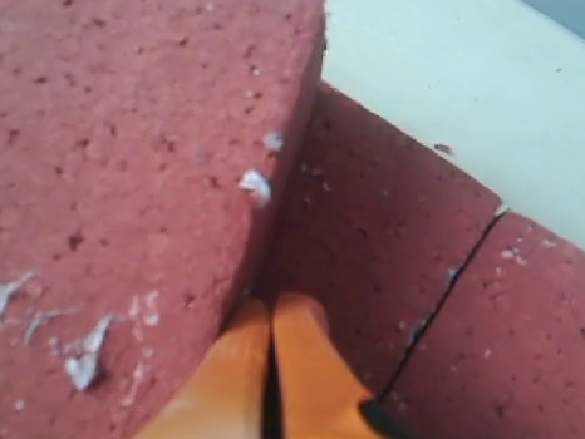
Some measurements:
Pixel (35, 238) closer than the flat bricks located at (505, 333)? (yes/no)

yes

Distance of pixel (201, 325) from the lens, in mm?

Pixel (201, 325) sits 103 mm from the camera.

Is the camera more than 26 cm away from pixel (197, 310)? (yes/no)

no

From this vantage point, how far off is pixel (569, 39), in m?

The camera sees pixel (569, 39) at a depth of 0.211 m.

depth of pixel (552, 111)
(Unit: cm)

The camera sees pixel (552, 111) at a depth of 20.4 cm.

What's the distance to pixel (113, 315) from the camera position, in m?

The z-distance from the camera to pixel (113, 315) is 0.103 m.

